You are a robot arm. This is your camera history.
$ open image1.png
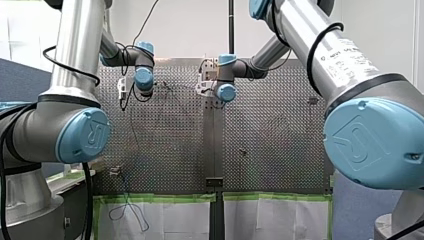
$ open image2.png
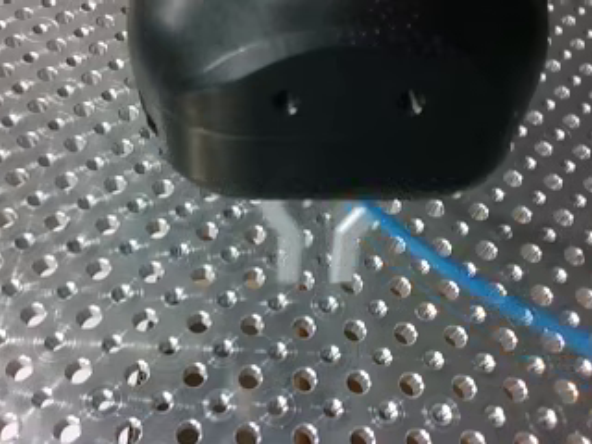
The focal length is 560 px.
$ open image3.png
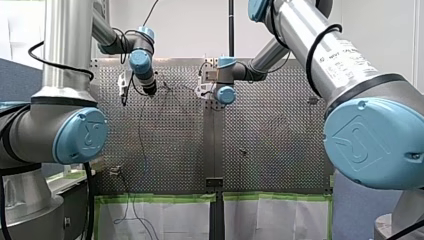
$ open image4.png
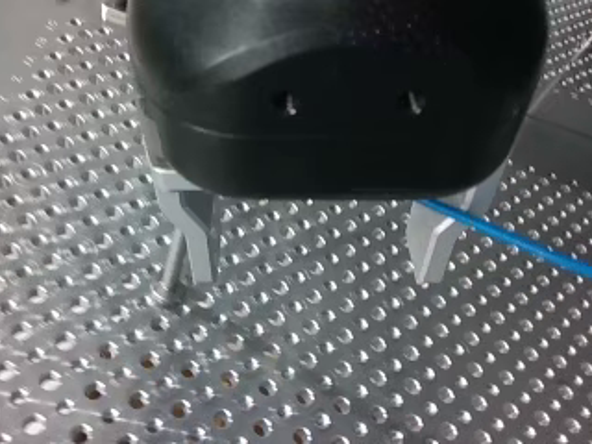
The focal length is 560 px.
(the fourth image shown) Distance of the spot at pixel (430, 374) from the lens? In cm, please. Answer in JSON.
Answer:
{"result_cm": 31.8}
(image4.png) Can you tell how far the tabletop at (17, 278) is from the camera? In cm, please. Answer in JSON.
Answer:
{"result_cm": 27.3}
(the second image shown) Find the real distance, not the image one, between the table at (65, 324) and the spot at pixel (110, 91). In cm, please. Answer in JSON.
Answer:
{"result_cm": 11.7}
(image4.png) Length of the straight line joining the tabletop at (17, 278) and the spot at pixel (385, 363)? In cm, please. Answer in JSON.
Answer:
{"result_cm": 19.7}
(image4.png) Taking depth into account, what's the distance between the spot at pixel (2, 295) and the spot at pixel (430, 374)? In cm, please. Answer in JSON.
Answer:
{"result_cm": 22.9}
